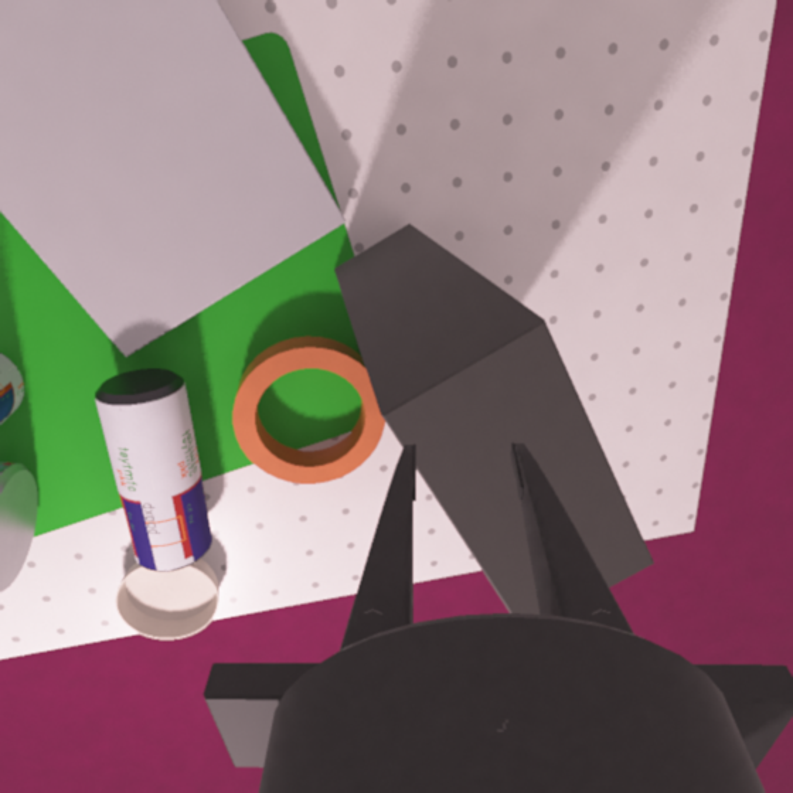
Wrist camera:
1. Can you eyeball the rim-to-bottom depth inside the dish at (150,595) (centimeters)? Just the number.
1.6
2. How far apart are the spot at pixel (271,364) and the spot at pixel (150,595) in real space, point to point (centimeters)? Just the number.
22.6
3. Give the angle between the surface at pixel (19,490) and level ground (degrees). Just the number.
90
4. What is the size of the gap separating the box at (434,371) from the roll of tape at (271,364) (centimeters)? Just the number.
1.4
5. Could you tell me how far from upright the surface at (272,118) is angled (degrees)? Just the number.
90
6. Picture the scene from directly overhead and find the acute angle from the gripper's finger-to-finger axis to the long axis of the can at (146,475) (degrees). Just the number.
89
